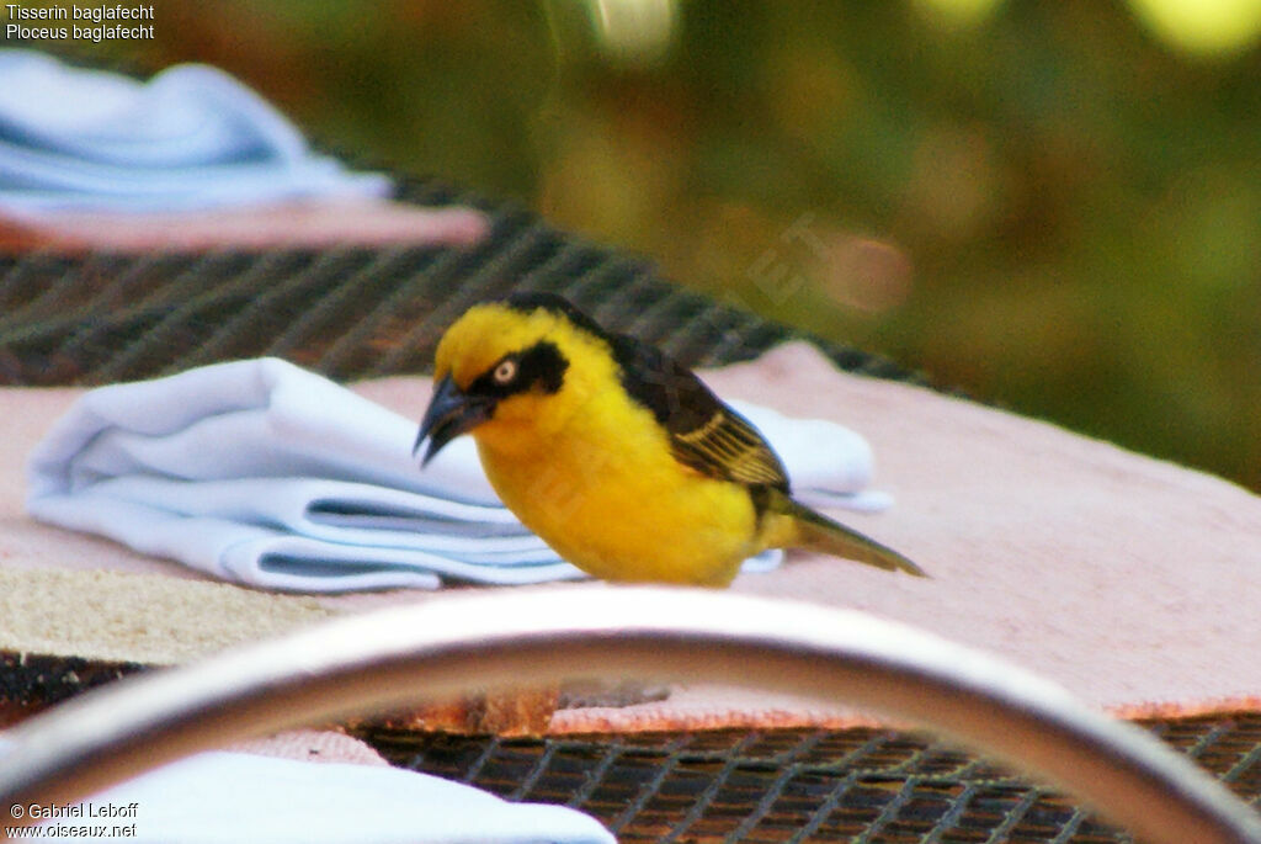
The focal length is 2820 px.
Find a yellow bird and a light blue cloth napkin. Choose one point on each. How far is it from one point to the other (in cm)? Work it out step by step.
Yellow bird: pixel (618, 449), depth ~ 70.6 cm
Light blue cloth napkin: pixel (329, 484), depth ~ 70.9 cm
Offset across the image ~ 7.3 cm
Depth offset = 70.9 - 70.6 = 0.3 cm
Straight-line distance = sqrt(offset across the image**2 + depth offset**2) = sqrt(7.3**2 + 0.3**2) = 7.3 cm
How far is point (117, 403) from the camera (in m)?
0.755
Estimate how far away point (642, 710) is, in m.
0.619
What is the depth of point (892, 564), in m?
0.734
